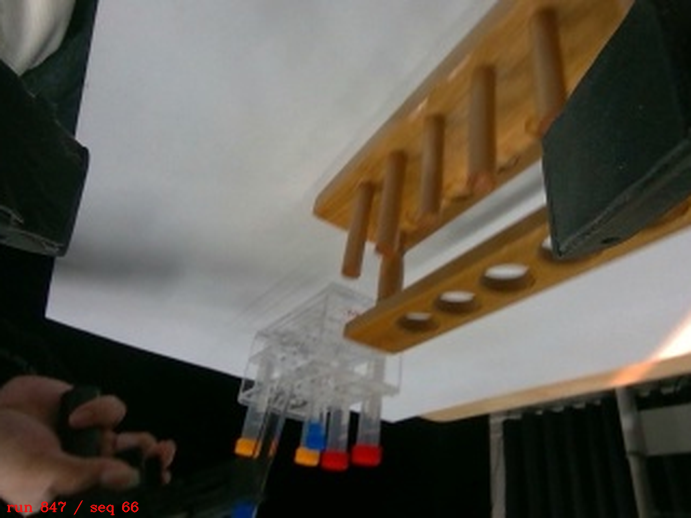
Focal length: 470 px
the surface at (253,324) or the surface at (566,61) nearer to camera The surface at (566,61)
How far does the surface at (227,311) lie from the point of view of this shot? 464mm
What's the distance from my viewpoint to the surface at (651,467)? 1940mm
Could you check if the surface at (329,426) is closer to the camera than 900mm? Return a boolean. True
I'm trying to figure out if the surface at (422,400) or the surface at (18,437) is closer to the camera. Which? The surface at (18,437)
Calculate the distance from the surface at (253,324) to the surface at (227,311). 33mm
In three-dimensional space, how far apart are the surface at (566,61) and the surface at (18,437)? 354mm
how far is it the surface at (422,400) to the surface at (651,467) 1911mm
